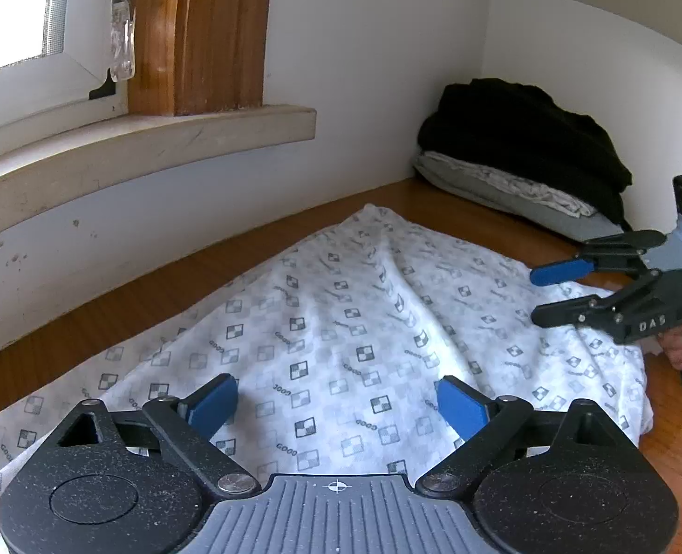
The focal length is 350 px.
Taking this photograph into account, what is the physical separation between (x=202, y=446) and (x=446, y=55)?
0.628 m

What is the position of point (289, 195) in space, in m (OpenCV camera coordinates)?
(-0.050, -0.081, 0.346)

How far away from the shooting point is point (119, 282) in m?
0.231

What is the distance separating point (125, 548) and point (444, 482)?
6.2 cm

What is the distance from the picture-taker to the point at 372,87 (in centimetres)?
39.5

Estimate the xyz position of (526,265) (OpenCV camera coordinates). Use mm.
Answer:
(186, -14, 325)

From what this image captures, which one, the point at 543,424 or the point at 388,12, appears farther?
the point at 388,12

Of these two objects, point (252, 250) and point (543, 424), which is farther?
point (252, 250)

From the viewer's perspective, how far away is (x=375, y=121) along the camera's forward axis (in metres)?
0.417

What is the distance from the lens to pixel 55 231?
182 mm

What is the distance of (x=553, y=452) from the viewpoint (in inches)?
2.45

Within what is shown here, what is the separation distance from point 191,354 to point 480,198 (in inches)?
16.65

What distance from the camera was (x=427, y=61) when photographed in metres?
0.464

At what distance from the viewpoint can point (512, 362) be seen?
184 mm

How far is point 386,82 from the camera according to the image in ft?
1.350

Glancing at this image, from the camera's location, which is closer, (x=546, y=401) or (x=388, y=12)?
(x=546, y=401)

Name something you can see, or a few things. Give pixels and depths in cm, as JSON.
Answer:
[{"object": "patterned garment", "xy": [330, 331], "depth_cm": 19.6}]

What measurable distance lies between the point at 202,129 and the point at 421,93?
0.387m
